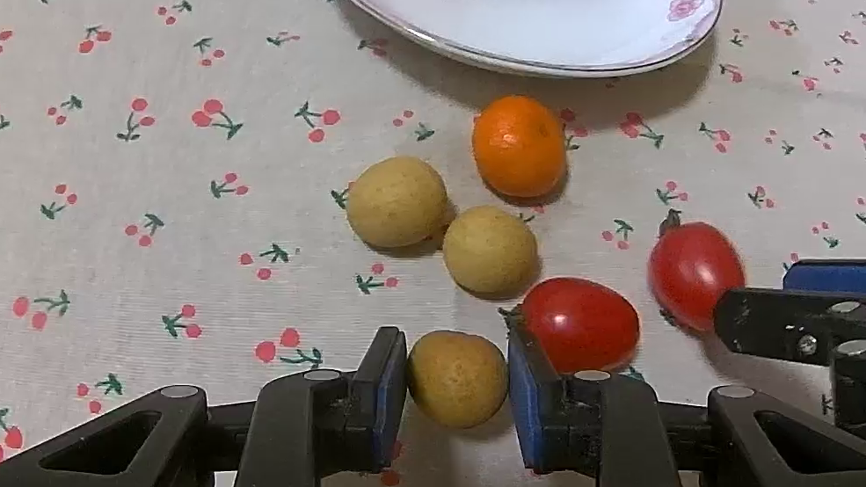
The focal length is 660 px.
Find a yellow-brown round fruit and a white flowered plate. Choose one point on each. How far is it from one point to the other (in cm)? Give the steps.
Yellow-brown round fruit: pixel (455, 372), depth ≈ 14.6 cm
White flowered plate: pixel (651, 7), depth ≈ 28.2 cm
Offset across the image ≈ 15.3 cm
Depth offset = 28.2 - 14.6 = 13.6 cm
Total distance = sqrt(offset across the image^2 + depth offset^2) = sqrt(15.3^2 + 13.6^2) = 20.5 cm
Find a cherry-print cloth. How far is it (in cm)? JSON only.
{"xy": [104, 138], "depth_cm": 20.8}
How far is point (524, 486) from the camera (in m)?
0.176
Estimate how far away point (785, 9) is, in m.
0.324
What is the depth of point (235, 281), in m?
0.192
